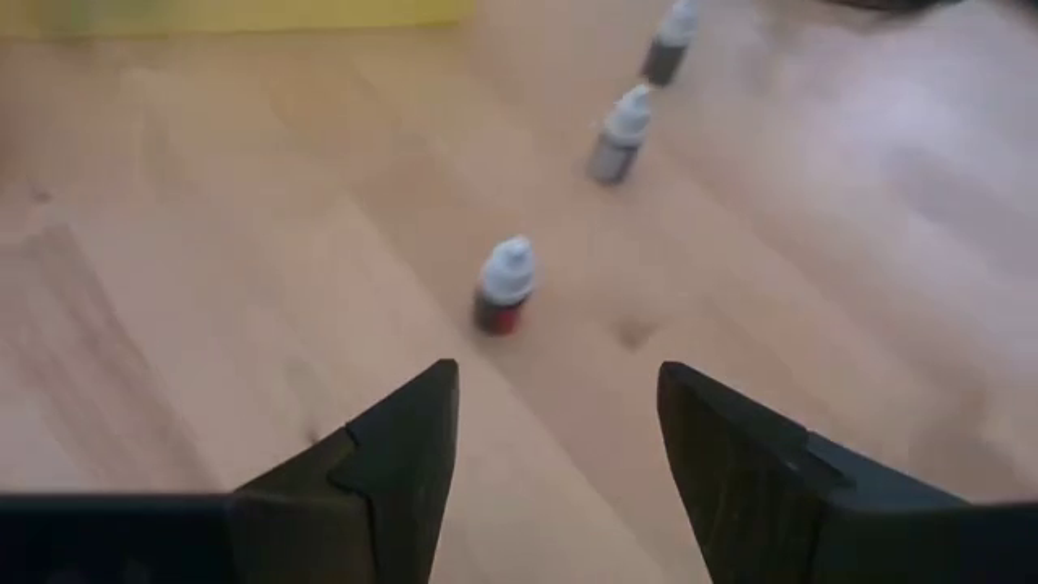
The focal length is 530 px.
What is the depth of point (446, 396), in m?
0.081
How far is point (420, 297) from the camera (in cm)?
20.5
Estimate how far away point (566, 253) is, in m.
0.225
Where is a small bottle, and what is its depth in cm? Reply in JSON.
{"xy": [506, 281], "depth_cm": 17.2}
